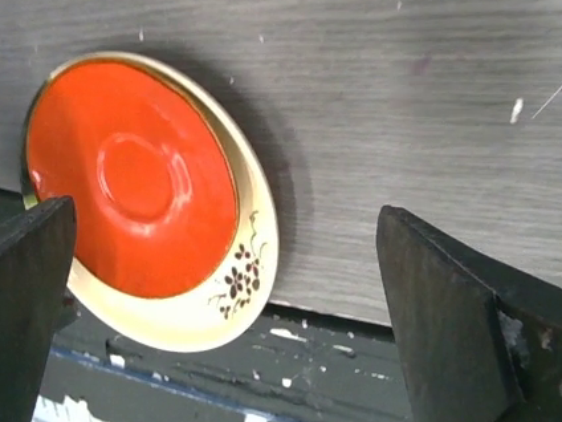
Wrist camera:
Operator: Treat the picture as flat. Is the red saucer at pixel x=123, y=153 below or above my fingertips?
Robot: above
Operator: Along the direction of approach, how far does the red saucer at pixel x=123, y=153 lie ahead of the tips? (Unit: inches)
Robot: 3.4
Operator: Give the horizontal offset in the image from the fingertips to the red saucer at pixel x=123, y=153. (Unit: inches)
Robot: left 1.9
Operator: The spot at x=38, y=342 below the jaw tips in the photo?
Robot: yes
